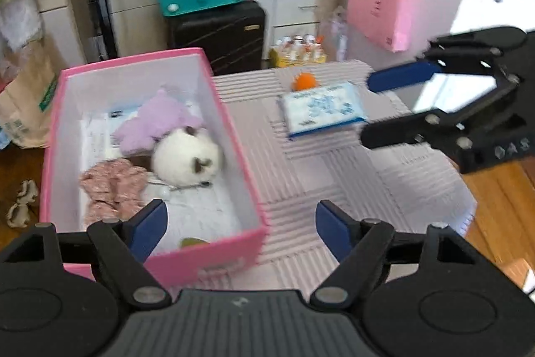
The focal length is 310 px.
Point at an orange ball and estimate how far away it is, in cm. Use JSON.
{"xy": [304, 81], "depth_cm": 51.6}
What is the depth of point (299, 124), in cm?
46.2
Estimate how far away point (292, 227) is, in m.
0.367
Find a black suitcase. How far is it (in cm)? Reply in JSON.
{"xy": [231, 32], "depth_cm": 103.2}
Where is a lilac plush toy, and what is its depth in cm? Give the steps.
Position in the image: (161, 113)
Edge pixels: (115, 138), (185, 105)
Apparent span = √((185 - 115)² + (138 - 105)²) = 77 px
True span ≈ 10.5 cm
Depth = focal length · true span / apparent span = 310 · 10.5 / 77 = 42.3 cm
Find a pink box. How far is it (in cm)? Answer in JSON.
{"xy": [92, 89], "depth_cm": 41.7}
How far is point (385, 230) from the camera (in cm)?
9.2
